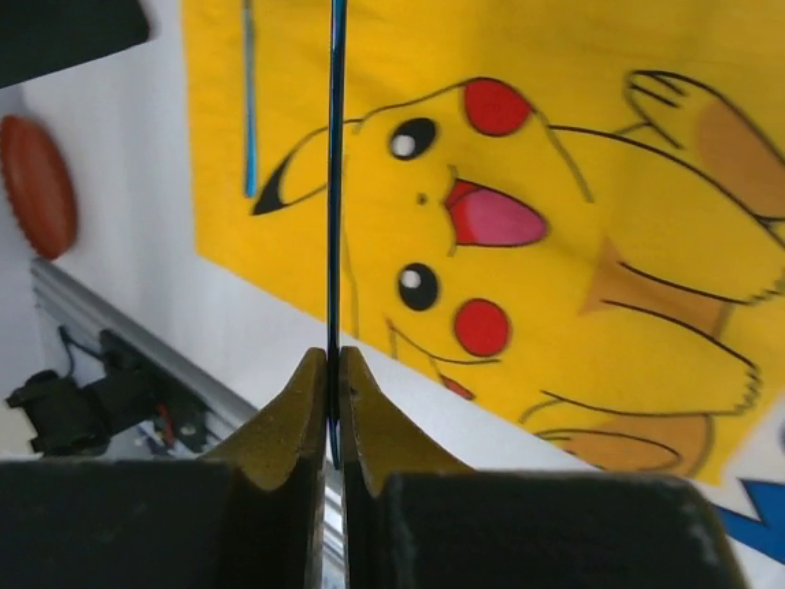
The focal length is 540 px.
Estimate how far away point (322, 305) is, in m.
0.381
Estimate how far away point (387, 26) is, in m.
0.278
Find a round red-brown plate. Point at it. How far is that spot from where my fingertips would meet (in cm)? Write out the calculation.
Where the fingertips would meet: pixel (334, 357), depth ≈ 14.9 cm
Round red-brown plate: pixel (34, 170), depth ≈ 63.8 cm
Ahead = object depth − fingertip depth = 63.8 − 14.9 = 48.9 cm
Right of the fingertips ≈ -37.3 cm
Down from the fingertips ≈ -15.8 cm
Total distance = √(ahead² + right² + down²) = √(48.9² + (-37.3)² + (-15.8)²) = 63.5 cm
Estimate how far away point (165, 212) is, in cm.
48.3
